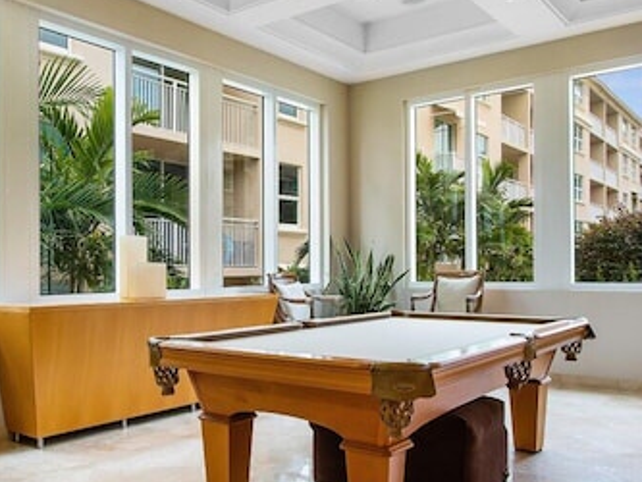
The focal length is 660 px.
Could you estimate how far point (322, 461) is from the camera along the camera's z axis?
132 inches

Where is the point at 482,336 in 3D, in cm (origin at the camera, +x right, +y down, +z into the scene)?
(83, 50, 354)

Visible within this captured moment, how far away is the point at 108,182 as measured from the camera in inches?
202

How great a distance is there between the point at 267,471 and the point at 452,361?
1.65 meters

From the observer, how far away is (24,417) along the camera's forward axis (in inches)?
157

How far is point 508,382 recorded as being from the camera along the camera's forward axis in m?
3.28

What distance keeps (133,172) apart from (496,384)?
132 inches

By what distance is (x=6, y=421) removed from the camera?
4.12 meters

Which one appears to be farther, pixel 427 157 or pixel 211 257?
pixel 427 157

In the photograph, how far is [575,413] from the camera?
5.25m

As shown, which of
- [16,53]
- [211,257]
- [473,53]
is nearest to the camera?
[16,53]

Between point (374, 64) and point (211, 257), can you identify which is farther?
point (374, 64)

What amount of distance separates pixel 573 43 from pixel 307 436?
4.60m

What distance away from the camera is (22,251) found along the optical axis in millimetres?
4349

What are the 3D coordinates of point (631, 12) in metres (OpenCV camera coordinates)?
(2.59, -1.92, 6.07)

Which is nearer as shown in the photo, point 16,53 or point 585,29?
point 16,53

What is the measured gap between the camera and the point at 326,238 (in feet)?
25.1

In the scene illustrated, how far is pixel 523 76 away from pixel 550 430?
3.73m

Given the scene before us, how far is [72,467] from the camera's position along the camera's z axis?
11.7 feet

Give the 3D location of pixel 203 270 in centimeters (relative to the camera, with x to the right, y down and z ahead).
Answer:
(-107, 27, 586)

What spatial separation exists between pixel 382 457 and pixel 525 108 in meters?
5.38

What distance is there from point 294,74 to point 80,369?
4.23 m

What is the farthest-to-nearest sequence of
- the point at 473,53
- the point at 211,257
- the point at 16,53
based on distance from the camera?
the point at 473,53
the point at 211,257
the point at 16,53
